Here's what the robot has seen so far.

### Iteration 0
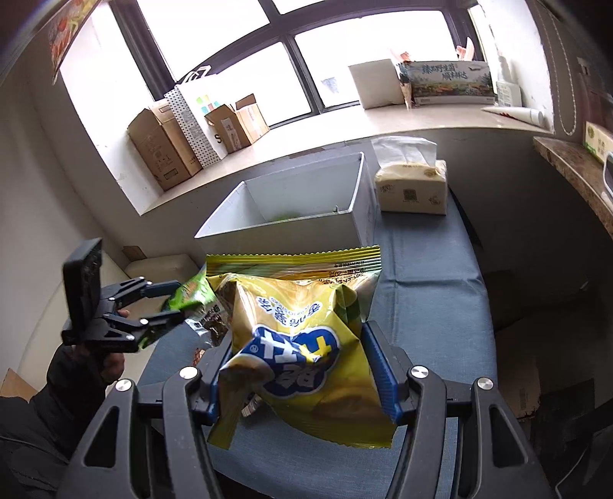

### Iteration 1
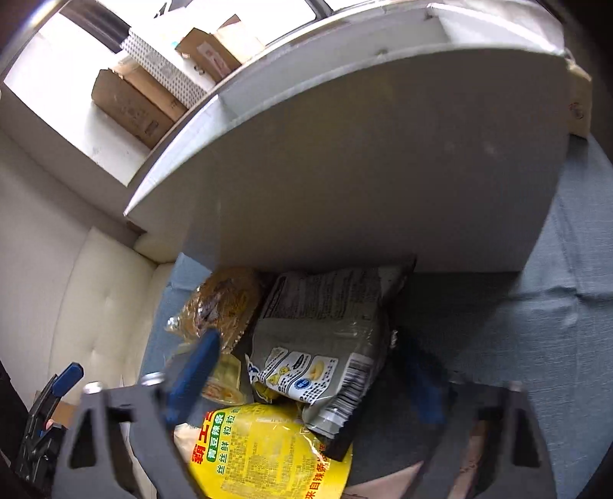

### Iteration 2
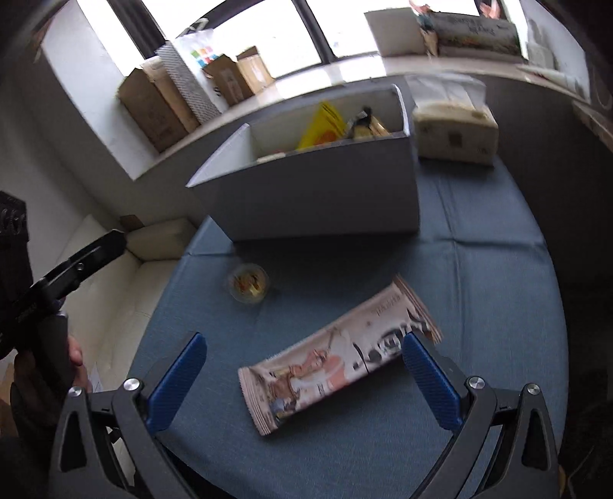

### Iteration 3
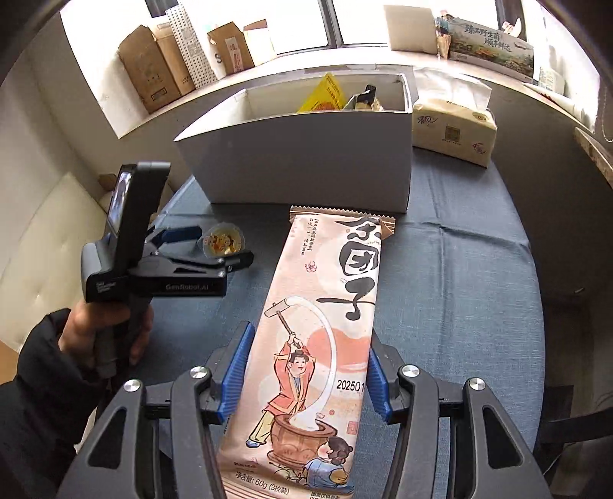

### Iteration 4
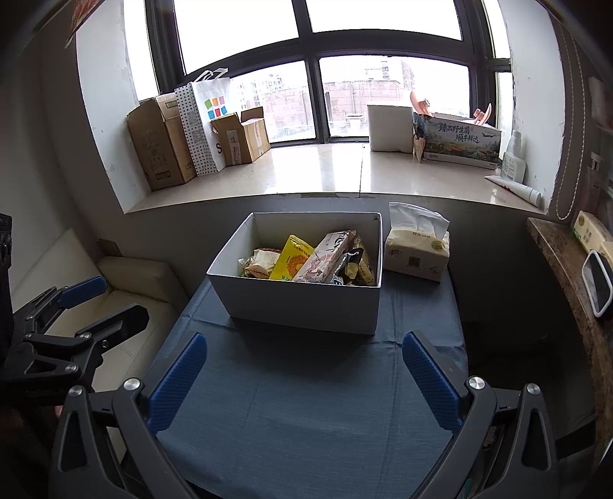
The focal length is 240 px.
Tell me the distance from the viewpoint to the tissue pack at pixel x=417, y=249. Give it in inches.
16.5 inches
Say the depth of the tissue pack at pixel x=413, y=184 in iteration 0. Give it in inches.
14.3 inches
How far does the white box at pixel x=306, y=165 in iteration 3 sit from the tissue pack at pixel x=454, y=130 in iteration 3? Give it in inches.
9.4 inches
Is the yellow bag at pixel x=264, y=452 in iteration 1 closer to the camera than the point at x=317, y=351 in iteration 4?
yes
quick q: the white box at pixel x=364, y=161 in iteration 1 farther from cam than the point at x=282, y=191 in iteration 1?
no
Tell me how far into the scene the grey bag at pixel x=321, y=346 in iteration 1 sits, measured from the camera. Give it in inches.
4.1 inches
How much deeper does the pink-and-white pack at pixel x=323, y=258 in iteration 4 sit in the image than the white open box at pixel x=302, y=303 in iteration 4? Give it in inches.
2.2 inches
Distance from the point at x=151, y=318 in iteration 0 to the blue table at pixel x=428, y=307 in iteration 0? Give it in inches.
13.2 inches
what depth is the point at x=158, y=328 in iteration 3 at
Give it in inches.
9.2 inches
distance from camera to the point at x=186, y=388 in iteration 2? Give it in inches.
3.1 inches
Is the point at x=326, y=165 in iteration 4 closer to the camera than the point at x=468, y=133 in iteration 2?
no
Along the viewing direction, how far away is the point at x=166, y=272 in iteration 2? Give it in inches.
36.2 inches
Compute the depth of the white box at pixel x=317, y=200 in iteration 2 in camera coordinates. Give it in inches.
9.9 inches
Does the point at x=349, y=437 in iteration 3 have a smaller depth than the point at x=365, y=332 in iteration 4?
yes
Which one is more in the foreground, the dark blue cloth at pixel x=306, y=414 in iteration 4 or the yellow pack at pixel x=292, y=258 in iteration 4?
the dark blue cloth
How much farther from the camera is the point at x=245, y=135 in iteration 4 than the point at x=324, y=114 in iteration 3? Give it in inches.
23.6 inches
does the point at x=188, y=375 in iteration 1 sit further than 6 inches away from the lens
no
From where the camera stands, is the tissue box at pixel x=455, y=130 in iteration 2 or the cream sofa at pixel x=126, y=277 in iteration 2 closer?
the tissue box
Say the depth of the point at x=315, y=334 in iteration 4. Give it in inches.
16.0 inches
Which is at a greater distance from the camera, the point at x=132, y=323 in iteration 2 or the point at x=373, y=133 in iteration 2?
the point at x=132, y=323 in iteration 2
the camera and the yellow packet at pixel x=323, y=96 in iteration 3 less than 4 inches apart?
no
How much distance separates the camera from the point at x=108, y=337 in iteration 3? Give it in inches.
6.2 inches
